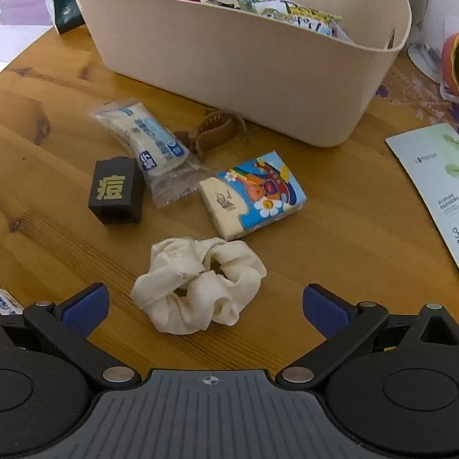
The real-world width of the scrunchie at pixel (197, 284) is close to 7.9cm.
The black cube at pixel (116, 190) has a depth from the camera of 20.7cm.
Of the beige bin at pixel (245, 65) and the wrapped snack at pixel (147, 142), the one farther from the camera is the wrapped snack.
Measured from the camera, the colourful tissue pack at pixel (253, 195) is 21.0cm away.
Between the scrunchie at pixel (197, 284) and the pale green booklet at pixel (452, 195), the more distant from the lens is the pale green booklet.
